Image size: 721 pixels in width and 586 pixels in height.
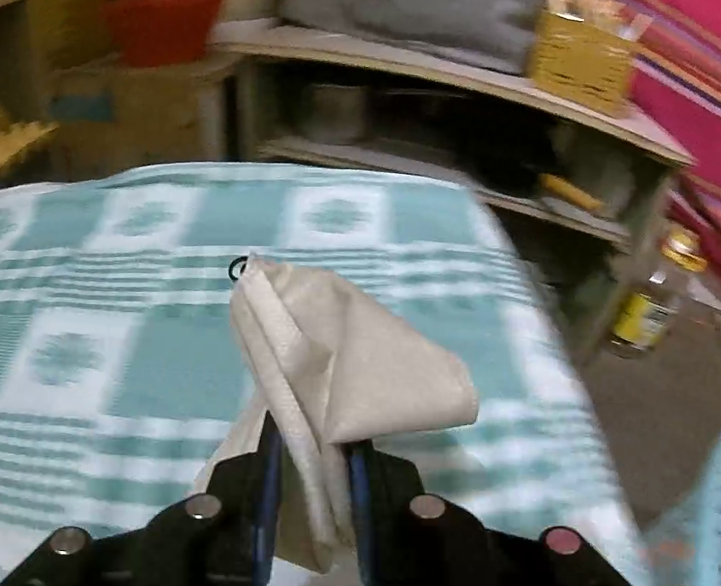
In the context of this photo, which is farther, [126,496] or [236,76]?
[236,76]

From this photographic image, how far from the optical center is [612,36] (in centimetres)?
51.9

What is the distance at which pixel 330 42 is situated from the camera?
2.198 feet

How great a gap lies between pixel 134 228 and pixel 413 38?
0.584 meters

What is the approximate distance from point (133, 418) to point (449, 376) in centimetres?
17.8

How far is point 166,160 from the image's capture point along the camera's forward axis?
25.03 inches

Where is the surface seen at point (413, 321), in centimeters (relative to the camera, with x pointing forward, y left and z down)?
(28.3, -3.4, 1.8)

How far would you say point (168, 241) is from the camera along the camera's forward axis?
1.047 feet

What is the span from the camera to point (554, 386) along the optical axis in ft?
0.823

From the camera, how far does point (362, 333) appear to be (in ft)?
0.365

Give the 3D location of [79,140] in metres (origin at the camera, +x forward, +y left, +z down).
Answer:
(0.651, 0.493, -0.280)

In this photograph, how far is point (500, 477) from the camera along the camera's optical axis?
20.5 cm

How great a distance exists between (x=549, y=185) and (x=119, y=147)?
702mm

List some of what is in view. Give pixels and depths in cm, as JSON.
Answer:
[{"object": "crumpled white tissue", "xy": [347, 352], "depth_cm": 11.0}, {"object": "bottle", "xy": [654, 301], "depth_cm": 90.4}]

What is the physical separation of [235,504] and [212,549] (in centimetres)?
1.2

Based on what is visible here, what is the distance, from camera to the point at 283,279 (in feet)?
0.413

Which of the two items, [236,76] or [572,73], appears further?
[236,76]

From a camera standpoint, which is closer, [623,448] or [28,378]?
[28,378]
